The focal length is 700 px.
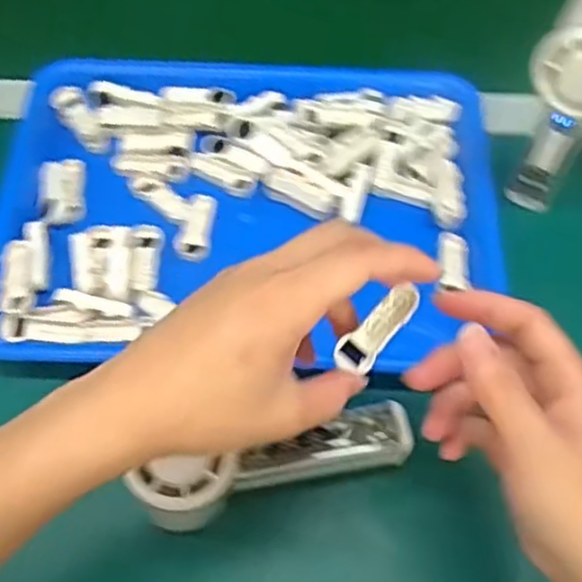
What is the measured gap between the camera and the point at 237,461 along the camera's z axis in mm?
366

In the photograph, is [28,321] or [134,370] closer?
[134,370]

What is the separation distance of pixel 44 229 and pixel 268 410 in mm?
269

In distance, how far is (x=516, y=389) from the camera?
288 mm

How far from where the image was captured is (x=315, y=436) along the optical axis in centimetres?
38.7

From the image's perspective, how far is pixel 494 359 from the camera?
293 millimetres

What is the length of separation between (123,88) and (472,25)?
0.415 m

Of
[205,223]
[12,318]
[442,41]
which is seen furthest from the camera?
[442,41]

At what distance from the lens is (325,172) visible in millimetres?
505

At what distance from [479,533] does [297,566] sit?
116 mm

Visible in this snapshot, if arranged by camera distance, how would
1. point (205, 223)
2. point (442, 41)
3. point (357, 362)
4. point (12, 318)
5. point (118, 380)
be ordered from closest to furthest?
1. point (118, 380)
2. point (357, 362)
3. point (12, 318)
4. point (205, 223)
5. point (442, 41)

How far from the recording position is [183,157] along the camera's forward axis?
0.521 m

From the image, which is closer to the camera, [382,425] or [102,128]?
[382,425]

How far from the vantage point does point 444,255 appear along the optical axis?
48.2 centimetres

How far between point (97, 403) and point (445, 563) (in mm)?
267

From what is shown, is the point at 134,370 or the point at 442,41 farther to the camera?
the point at 442,41

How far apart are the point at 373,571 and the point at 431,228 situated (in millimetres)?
234

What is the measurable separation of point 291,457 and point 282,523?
0.237 ft

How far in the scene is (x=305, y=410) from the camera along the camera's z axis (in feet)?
0.952

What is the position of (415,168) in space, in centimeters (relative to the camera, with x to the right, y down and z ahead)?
(9.1, -8.8, 51.8)

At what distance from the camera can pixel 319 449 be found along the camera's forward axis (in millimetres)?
386

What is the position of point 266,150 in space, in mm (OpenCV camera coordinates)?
(-17, -100, 513)

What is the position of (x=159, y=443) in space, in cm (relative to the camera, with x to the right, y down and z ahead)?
(-5.0, 5.9, 26.8)
